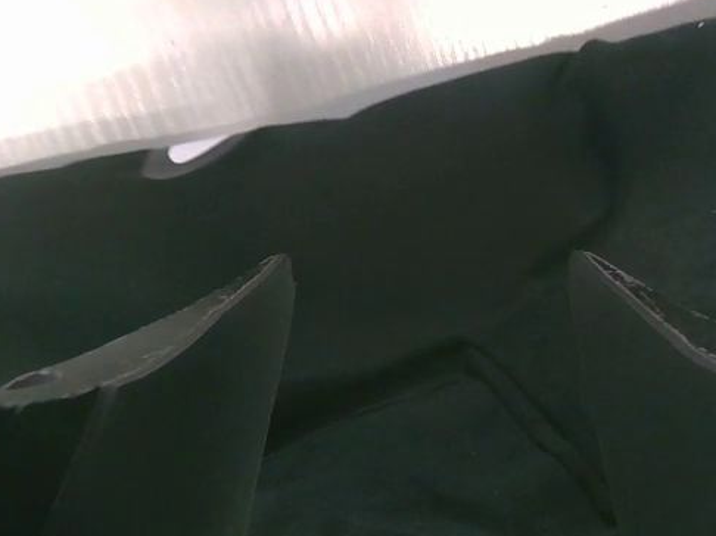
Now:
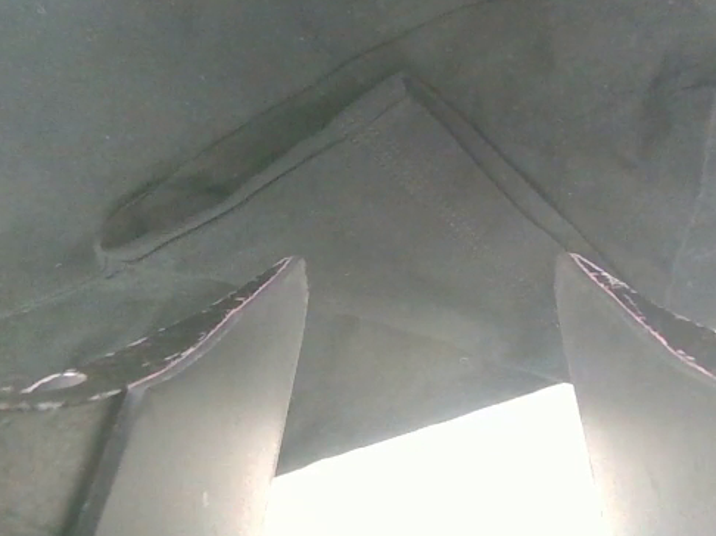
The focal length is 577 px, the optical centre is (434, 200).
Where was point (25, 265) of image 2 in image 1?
out of view
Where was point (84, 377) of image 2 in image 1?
on the gripper
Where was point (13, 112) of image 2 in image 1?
out of view
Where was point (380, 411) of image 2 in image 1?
hidden
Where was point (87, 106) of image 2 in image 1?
out of view
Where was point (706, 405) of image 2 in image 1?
on the gripper
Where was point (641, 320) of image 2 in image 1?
on the gripper
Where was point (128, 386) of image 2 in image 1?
on the gripper
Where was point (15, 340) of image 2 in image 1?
out of view
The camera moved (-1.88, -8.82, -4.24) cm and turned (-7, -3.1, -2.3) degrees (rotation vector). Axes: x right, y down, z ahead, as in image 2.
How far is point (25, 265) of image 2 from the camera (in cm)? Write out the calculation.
In image 1: out of view, so can't triangulate
Depth ≈ 21.0 cm
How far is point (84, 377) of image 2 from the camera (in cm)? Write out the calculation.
In image 1: it moves with the camera, so can't triangulate
Depth ≈ 7.6 cm
